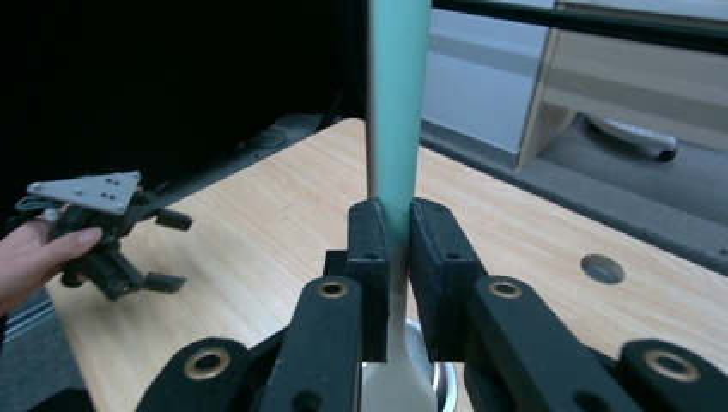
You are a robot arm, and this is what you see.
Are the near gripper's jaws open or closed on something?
They are closed on a mint-green handle.

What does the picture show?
A black gripper holds a mint-green and pale utensil over a round metallic object on a light wooden table, while a hand at the left holds another gripper-like device.

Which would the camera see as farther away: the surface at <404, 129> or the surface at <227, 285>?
surface at <227, 285>

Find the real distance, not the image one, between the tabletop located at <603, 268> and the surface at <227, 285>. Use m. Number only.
0.479

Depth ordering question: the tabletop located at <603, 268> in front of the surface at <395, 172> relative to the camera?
No.

